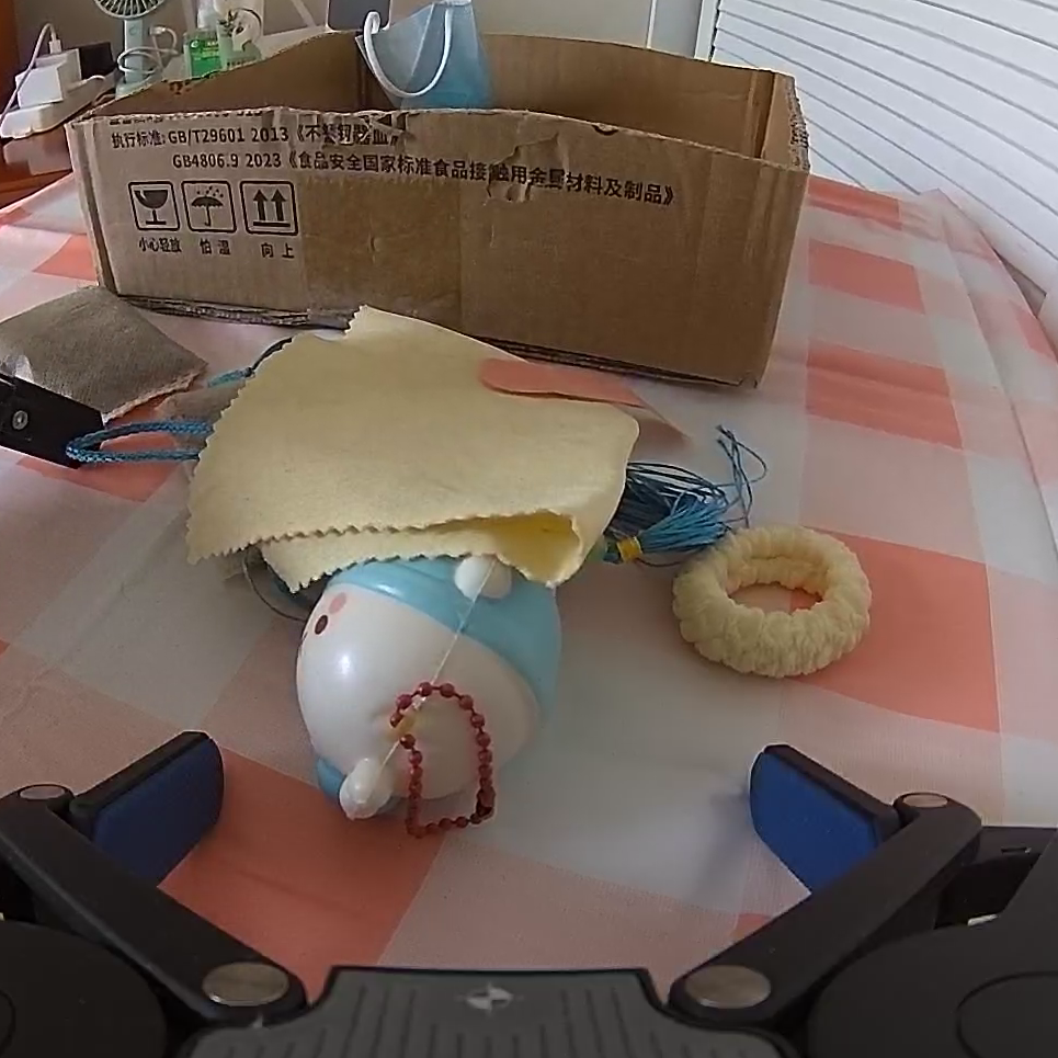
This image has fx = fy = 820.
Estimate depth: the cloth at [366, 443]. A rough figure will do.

approximately 6 in

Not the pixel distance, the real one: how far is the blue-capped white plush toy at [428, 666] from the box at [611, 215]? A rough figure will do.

approximately 6 in

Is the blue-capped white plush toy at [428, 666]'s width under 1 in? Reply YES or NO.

NO

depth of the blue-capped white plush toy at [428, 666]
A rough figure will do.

approximately 5 in

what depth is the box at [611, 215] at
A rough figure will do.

approximately 8 in

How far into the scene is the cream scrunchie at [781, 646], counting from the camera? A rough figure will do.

approximately 6 in

